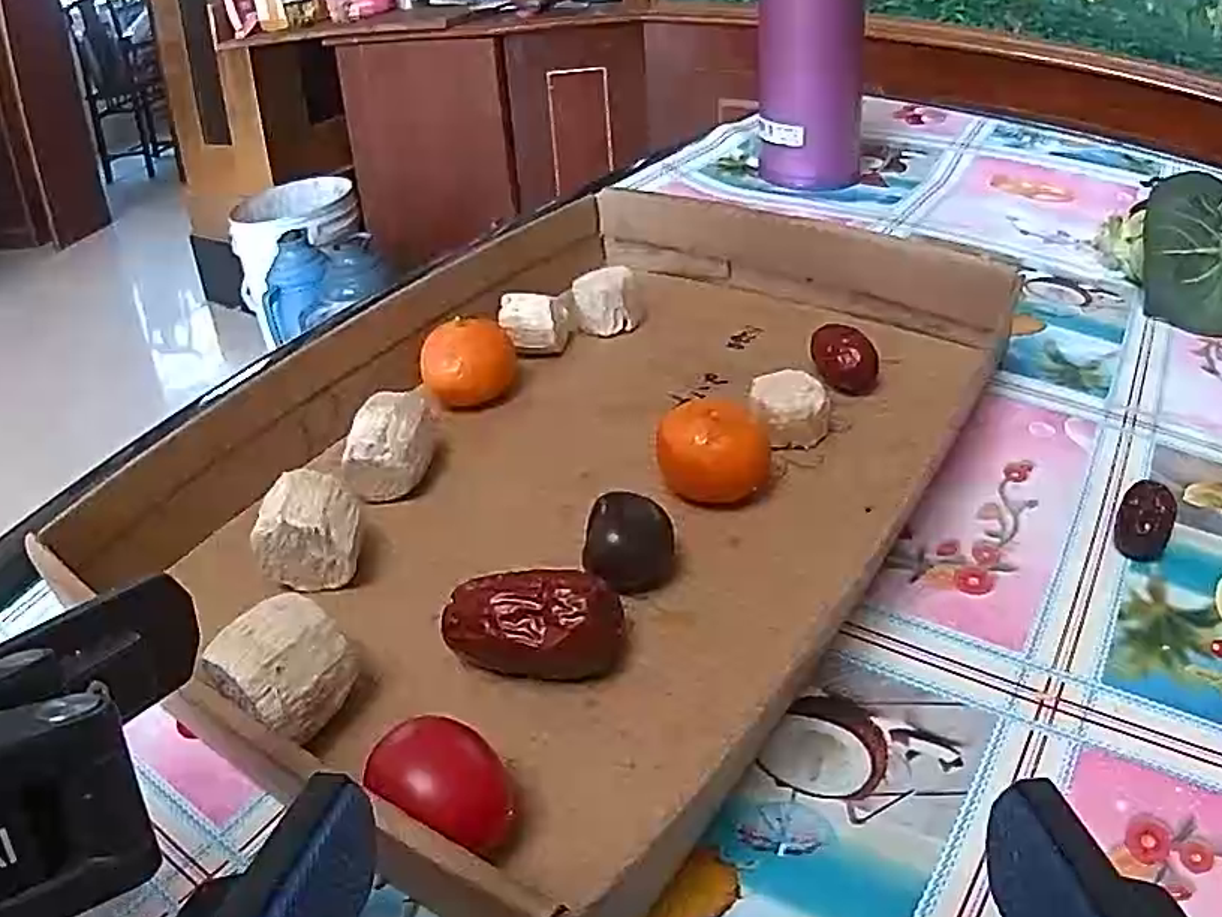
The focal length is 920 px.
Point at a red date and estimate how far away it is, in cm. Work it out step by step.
Location: (512, 621)
Edges: (441, 625), (625, 625)
Apparent span = 625 − 441 = 184 px
True span ≈ 4.6 cm
Depth = focal length × true span ÷ apparent span = 920 × 4.6 ÷ 184 = 23.0 cm
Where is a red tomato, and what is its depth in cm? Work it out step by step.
Location: (430, 769)
Edges: (382, 736), (514, 818)
Apparent span = √((514 − 382)² + (818 − 736)²) = 155 px
True span ≈ 3.2 cm
Depth = focal length × true span ÷ apparent span = 920 × 3.2 ÷ 155 = 19.0 cm
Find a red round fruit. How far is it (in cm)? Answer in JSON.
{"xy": [845, 357], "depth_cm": 31.9}
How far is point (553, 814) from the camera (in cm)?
19.7
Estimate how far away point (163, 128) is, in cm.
358.9
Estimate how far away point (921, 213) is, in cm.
48.6
